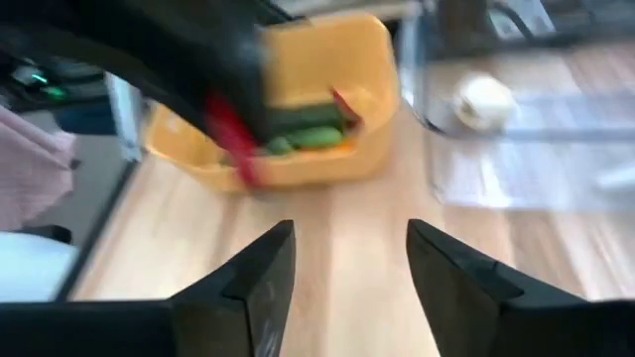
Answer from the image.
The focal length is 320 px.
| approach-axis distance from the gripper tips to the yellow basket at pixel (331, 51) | 0.25 metres. |
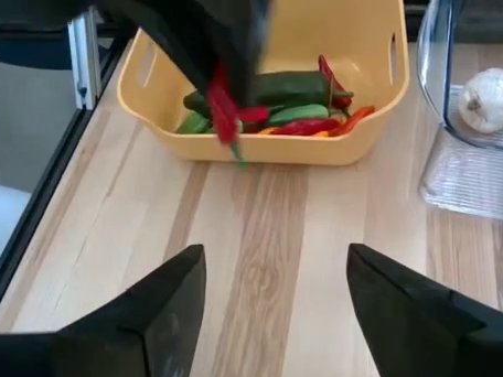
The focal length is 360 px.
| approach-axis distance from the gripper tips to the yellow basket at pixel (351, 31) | 0.25 metres. |
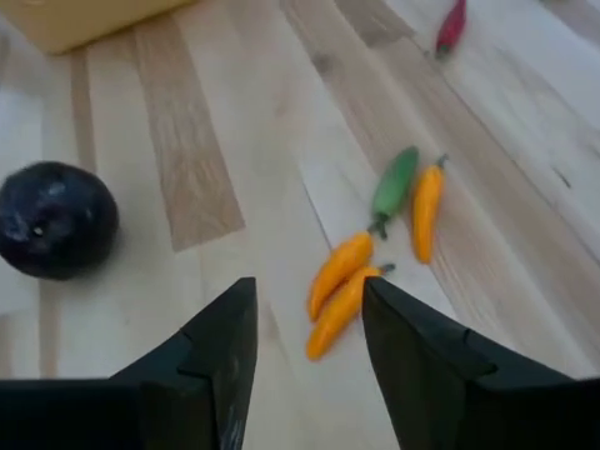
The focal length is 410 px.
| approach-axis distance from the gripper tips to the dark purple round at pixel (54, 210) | 0.11 metres. |
